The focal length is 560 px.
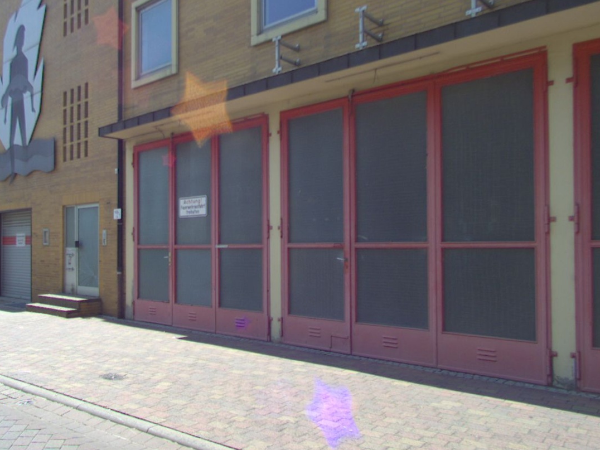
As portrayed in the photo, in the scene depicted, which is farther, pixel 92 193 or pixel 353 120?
pixel 92 193

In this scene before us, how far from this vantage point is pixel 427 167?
23.6 ft

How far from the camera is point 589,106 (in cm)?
616

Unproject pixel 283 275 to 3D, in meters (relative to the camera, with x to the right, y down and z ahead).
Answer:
(-0.26, 0.73, 8.39)

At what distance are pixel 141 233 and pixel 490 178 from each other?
660cm

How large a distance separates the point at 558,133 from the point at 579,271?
138 centimetres

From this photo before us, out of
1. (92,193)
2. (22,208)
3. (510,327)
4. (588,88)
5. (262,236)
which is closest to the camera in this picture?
(588,88)

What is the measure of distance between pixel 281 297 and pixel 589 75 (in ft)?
15.1

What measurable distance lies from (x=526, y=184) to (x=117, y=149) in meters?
7.78

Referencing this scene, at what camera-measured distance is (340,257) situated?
782 cm

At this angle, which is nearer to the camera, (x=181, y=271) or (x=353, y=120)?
(x=353, y=120)

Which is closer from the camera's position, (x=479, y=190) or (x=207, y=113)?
(x=479, y=190)

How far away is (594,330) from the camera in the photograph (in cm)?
606

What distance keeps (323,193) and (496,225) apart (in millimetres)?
2294

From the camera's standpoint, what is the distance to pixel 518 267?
6577 mm

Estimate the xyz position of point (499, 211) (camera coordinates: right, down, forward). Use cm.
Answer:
(216, -14, 666)

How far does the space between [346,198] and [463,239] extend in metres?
1.59

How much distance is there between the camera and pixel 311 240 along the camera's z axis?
319 inches

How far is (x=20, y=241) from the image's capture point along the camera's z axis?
14384 millimetres

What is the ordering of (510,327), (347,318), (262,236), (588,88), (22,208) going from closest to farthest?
1. (588,88)
2. (510,327)
3. (347,318)
4. (262,236)
5. (22,208)

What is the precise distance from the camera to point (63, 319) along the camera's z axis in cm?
1066

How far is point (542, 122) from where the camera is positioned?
20.9ft

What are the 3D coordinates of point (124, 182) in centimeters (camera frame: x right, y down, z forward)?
(-361, -86, 1101)
